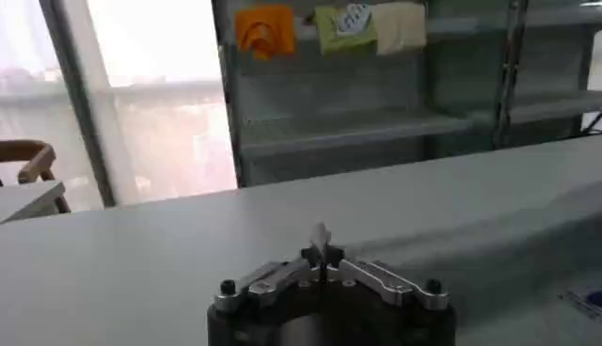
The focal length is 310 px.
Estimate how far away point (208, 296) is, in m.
0.29
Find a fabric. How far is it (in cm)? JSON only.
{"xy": [335, 42], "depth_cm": 100.0}
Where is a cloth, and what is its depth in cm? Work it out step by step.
Position in the image: (264, 31)
Opposite edges: (235, 34), (292, 30)
Apparent size = √((292 - 235)² + (34 - 30)²) = 57 px
Physical size ≈ 17.7 cm
Depth = focal length × physical size / apparent size = 310 × 17.7 / 57 = 96.3 cm
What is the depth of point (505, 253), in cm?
31.7
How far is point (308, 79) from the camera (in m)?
1.40
